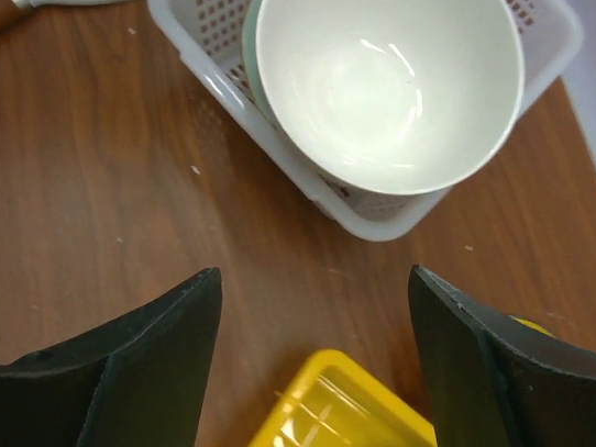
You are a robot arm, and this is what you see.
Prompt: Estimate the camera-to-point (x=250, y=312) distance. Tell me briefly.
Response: The camera is 37.4 cm from point (x=250, y=312).

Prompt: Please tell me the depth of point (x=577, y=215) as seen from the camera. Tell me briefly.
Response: Maybe 48.6 cm.

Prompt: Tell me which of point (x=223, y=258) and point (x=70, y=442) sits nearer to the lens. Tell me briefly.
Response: Pretty sure it's point (x=70, y=442).

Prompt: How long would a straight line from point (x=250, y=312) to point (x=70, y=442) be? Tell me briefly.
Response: roughly 31.3 cm

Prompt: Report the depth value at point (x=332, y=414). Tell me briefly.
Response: 36.4 cm.

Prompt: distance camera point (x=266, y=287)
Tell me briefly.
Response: Close to 38.2 cm.

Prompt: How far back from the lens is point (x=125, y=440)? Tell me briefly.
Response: Depth: 8.0 cm.

